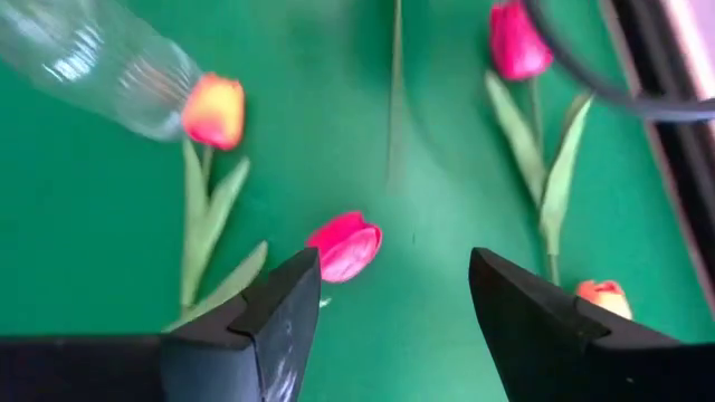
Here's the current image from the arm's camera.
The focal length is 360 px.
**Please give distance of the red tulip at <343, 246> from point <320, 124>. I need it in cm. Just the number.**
9.6

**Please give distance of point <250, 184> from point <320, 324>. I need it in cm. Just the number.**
11.1

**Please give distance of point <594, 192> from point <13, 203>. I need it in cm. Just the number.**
42.8

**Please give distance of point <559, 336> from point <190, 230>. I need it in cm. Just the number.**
25.3

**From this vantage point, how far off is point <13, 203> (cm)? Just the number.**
27.3

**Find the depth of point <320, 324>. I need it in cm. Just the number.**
25.0

